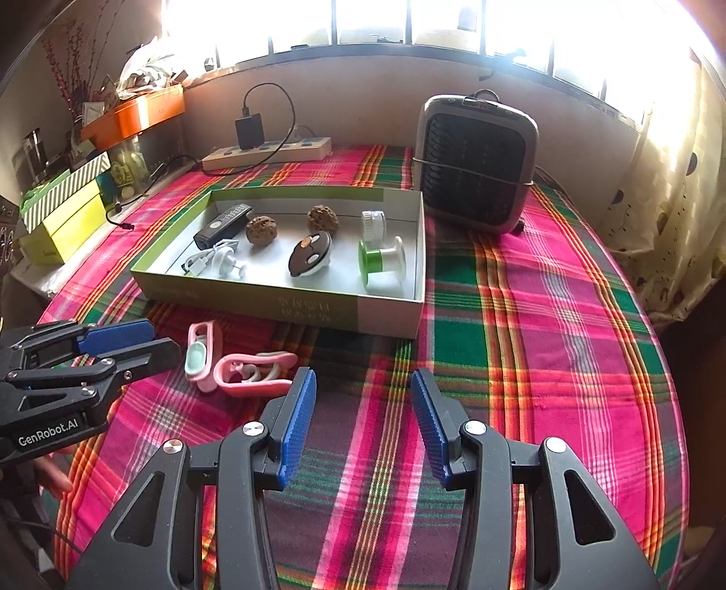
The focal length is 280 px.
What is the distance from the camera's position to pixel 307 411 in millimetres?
99

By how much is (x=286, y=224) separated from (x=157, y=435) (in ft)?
0.74

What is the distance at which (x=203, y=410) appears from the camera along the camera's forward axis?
0.467 feet

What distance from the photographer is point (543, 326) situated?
0.18 metres

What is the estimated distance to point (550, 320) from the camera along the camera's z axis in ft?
0.60

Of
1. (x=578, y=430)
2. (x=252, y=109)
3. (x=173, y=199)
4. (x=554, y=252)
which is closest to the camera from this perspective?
(x=578, y=430)

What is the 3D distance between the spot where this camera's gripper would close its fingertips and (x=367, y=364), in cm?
3.8

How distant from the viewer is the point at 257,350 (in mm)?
173

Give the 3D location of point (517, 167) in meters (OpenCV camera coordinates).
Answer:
(0.138, -0.121, 0.197)

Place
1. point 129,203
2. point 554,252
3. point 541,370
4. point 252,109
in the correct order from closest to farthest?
1. point 541,370
2. point 554,252
3. point 129,203
4. point 252,109

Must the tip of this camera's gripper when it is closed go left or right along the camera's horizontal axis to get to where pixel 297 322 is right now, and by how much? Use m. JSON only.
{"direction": "left", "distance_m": 0.043}

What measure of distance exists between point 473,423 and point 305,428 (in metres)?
0.06

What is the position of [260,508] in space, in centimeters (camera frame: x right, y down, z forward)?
(-2.4, 4.9, 5.1)

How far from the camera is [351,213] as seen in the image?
275mm

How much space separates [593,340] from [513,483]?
181mm

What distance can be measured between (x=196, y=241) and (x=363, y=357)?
0.20 m

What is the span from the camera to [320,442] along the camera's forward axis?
5.29 inches

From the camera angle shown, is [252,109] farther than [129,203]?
Yes

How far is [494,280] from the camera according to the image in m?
0.22

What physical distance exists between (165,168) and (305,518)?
0.70 m

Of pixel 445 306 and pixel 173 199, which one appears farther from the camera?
pixel 173 199

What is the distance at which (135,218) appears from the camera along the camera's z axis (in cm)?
33.2

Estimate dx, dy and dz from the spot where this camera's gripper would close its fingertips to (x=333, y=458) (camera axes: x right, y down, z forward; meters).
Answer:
(-0.015, 0.043, -0.001)

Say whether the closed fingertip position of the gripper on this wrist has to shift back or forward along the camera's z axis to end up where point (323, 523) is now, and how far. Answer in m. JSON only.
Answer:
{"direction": "back", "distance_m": 0.025}

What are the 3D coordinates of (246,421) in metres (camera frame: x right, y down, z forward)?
(-0.065, 0.067, 0.140)

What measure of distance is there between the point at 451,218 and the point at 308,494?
10.29 inches
